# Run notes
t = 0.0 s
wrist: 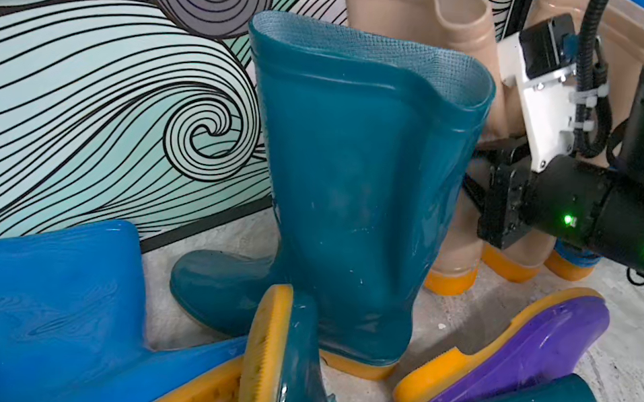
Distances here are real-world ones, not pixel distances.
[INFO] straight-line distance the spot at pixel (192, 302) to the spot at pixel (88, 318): 85 mm
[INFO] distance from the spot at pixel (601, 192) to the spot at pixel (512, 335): 143 mm
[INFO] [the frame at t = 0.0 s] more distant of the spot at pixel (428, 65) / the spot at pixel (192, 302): the spot at pixel (192, 302)
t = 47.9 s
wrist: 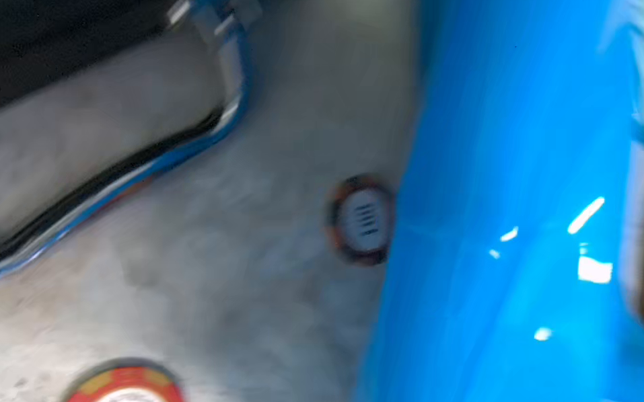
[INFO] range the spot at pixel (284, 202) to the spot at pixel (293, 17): 75 mm
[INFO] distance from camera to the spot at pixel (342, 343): 202 mm
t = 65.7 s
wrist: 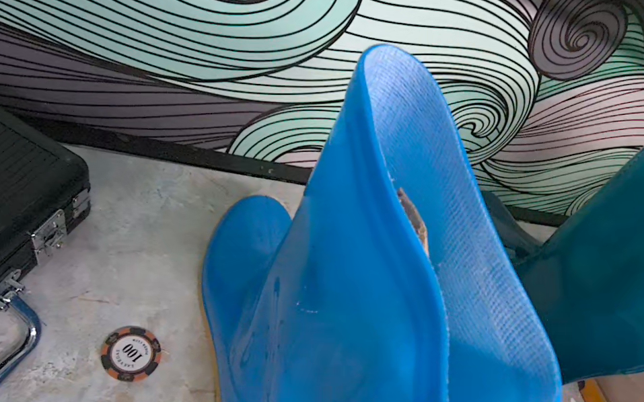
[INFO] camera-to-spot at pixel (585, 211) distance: 370 mm
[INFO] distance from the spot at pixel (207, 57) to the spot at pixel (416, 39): 194 mm
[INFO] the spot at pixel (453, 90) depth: 507 mm
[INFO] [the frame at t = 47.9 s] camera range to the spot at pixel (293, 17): 214 mm
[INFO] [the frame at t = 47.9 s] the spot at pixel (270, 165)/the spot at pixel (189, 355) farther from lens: the spot at pixel (270, 165)
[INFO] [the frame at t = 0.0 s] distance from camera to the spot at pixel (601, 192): 294 mm
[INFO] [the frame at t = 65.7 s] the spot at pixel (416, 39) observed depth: 457 mm
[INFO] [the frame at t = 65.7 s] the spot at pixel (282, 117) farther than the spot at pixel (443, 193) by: 318 mm
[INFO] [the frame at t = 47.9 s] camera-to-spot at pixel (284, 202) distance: 199 mm
